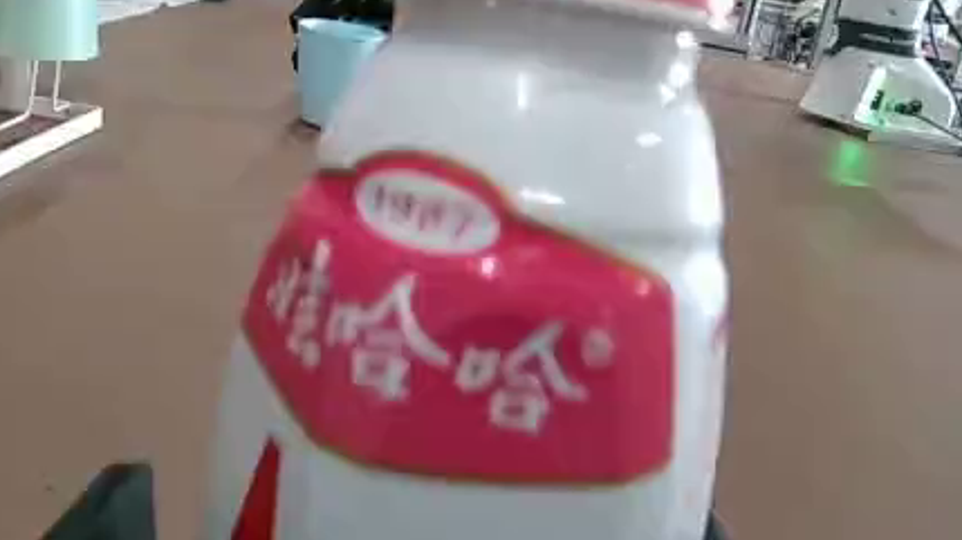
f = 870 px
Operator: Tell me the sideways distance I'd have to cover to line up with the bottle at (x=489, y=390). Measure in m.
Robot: right 0.013
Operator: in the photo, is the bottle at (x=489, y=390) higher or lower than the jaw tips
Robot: higher
